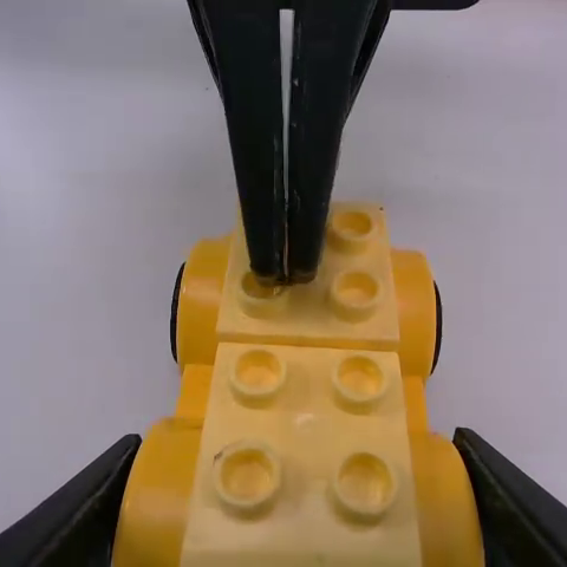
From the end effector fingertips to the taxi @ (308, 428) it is 2.9 centimetres.
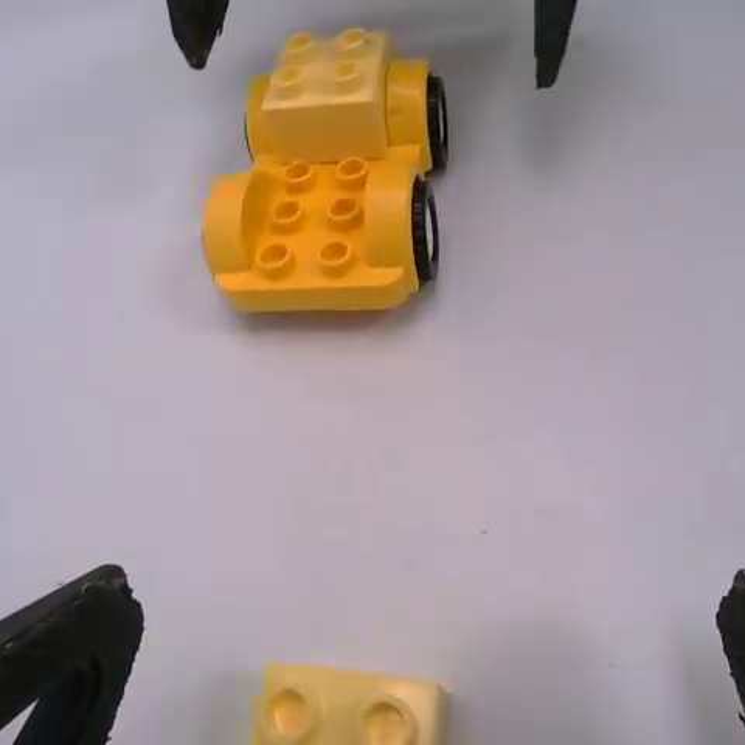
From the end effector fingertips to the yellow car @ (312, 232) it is 10.5 centimetres.
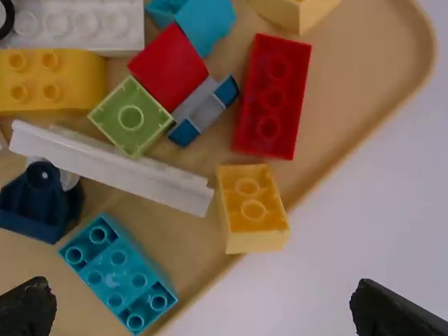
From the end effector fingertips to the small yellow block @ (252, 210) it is 7.7 centimetres.
